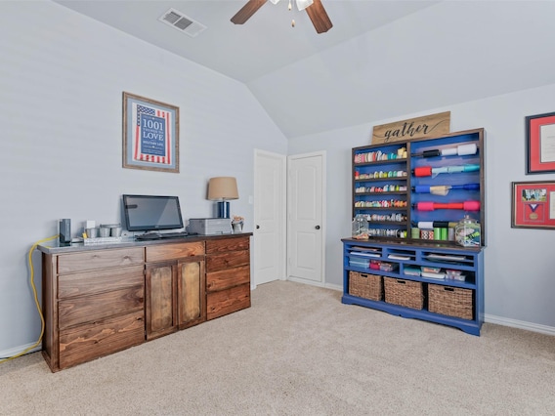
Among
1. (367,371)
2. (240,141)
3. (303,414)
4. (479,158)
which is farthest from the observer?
(240,141)

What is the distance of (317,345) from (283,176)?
2.88m

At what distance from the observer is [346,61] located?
3.41 metres

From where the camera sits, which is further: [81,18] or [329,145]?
[329,145]

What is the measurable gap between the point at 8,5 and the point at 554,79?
4.72 metres

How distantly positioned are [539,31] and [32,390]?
4698 mm

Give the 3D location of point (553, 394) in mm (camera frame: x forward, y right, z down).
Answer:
(1921, 1736, 1171)

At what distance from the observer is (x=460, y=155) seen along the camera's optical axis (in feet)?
10.9

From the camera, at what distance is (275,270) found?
4777 mm

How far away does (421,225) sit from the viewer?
351 cm

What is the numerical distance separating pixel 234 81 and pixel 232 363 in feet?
11.3

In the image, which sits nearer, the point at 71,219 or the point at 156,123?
the point at 71,219

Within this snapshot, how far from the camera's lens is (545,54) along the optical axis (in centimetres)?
270

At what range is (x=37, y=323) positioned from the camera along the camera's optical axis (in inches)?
98.2

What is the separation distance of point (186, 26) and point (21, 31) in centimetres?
134

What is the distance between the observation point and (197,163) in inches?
144

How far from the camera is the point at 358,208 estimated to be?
4.05 meters

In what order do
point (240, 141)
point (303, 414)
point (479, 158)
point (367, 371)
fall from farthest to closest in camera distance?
point (240, 141), point (479, 158), point (367, 371), point (303, 414)

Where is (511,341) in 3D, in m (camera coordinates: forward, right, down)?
(2.67, 2.05, 1.17)

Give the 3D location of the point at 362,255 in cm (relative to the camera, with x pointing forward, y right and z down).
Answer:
(358, 100, 56)

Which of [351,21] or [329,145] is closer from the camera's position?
[351,21]

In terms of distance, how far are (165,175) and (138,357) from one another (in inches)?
72.6

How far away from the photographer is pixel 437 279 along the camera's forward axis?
10.0ft
